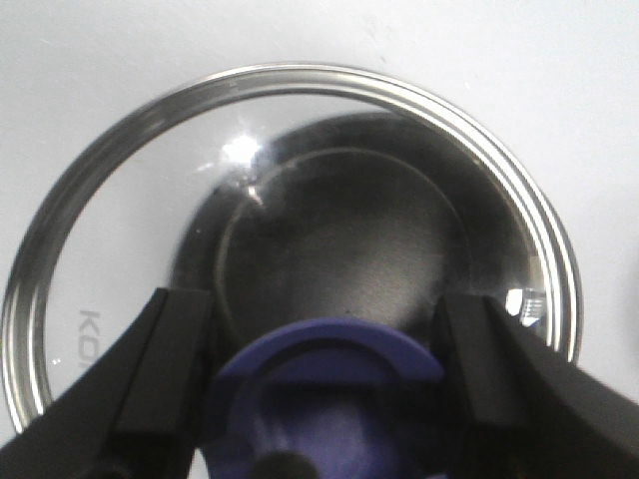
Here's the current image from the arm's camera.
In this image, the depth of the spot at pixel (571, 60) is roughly 27.8 cm.
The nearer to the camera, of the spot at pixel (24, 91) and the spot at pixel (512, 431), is the spot at pixel (512, 431).
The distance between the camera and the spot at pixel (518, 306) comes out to 20.3 cm.
